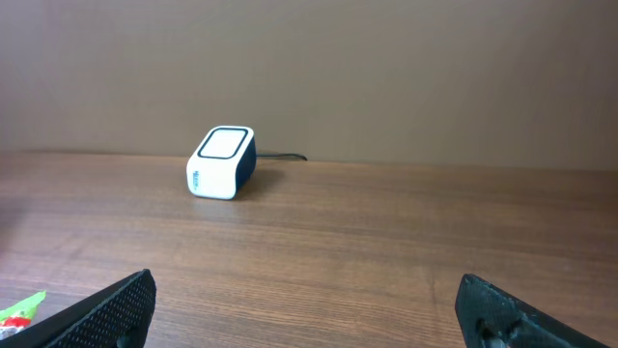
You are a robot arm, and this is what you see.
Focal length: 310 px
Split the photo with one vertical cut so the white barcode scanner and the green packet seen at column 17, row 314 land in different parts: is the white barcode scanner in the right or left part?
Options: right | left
right

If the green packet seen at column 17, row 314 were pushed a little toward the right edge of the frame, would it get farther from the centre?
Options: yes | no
no

